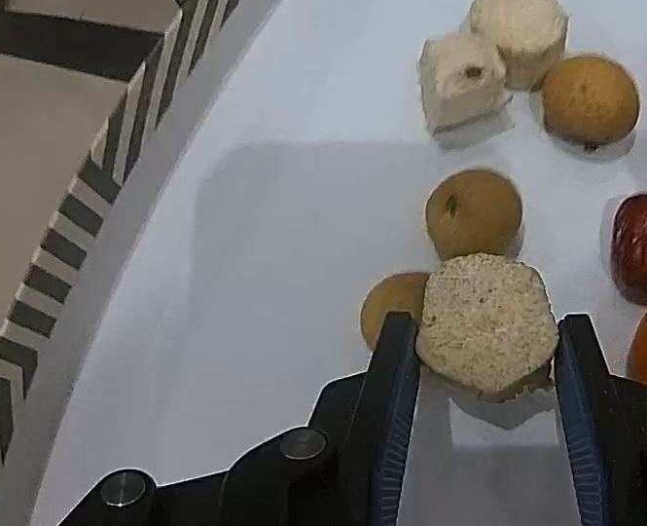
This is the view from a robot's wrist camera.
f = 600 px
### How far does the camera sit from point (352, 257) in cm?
17.0 centimeters

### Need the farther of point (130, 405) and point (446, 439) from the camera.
point (130, 405)

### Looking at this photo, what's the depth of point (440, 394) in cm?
15.3 centimeters

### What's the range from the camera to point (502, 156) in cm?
16.8 centimeters

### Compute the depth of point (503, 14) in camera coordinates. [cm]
16.1 centimeters

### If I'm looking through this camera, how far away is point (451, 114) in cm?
15.9 centimeters

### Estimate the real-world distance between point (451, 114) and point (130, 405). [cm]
12.7 centimeters

